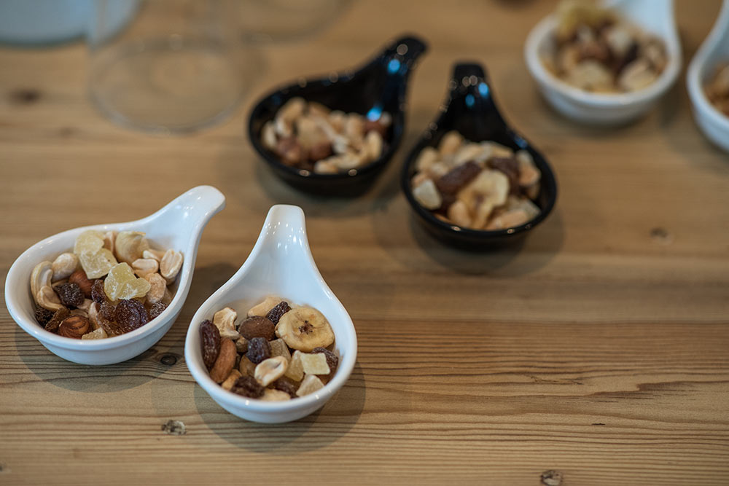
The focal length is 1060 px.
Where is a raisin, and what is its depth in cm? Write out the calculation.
Location: (209, 342)
Opposite edges: (208, 320), (210, 368)
Apparent span = √((210 - 208)² + (368 - 320)²) = 48 px
Actual span ≈ 2.3 cm
Distance = focal length · actual span / apparent span = 1060 · 2.3 / 48 = 50.8 cm
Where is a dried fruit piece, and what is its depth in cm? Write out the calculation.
Location: (305, 329)
Opposite edges: (276, 326), (333, 334)
Apparent span = √((333 - 276)² + (334 - 326)²) = 58 px
Actual span ≈ 2.9 cm
Distance = focal length · actual span / apparent span = 1060 · 2.9 / 58 = 53.0 cm
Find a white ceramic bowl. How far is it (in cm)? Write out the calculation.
Location: (289, 283)
Opposite edges: (263, 421), (289, 207)
Apparent span = √((289 - 263)² + (421 - 207)²) = 216 px
Actual span ≈ 11.1 cm
Distance = focal length · actual span / apparent span = 1060 · 11.1 / 216 = 54.5 cm
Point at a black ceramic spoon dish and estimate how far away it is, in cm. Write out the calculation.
Location: (477, 127)
Opposite edges: (462, 63), (490, 247)
Apparent span = √((490 - 462)² + (247 - 63)²) = 186 px
Actual span ≈ 11.5 cm
Distance = focal length · actual span / apparent span = 1060 · 11.5 / 186 = 65.5 cm
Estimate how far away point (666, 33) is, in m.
0.720
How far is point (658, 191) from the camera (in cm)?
67.8
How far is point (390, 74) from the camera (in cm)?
67.7
